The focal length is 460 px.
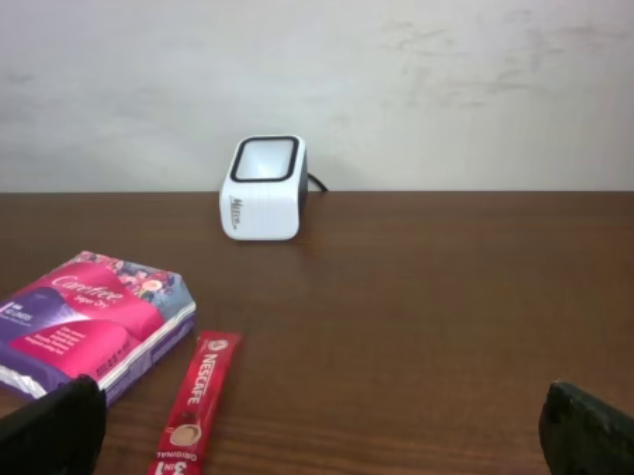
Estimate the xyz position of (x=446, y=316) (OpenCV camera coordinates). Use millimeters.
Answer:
(109, 67, 382)

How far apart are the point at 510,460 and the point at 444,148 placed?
412 millimetres

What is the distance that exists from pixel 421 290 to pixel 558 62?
1.069 feet

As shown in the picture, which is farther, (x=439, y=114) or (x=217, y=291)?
(x=439, y=114)

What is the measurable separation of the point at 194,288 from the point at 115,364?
0.143m

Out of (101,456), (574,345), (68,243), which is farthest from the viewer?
(68,243)

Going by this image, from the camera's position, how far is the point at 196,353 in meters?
0.355

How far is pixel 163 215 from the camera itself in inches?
24.04

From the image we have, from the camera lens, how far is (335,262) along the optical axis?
47.2 centimetres

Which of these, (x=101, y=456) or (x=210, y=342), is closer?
(x=101, y=456)

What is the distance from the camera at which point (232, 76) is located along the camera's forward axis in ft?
1.948

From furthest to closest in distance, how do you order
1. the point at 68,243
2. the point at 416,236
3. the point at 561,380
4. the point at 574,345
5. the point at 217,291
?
1. the point at 68,243
2. the point at 416,236
3. the point at 217,291
4. the point at 574,345
5. the point at 561,380

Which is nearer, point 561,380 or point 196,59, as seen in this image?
point 561,380

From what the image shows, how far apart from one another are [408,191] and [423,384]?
0.344 meters

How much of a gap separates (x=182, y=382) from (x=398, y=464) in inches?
6.55

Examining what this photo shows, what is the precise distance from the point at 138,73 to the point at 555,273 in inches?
22.15

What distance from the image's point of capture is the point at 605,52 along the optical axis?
19.92 inches

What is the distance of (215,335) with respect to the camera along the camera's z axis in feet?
1.237

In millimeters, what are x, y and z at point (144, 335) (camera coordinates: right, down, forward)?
(-125, 71, 330)

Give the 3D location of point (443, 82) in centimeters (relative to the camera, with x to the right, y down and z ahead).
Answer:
(15.4, -18.9, 55.1)

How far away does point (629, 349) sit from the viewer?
1.091 ft

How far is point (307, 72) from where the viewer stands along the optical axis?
574mm

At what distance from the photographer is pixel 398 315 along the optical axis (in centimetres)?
38.9
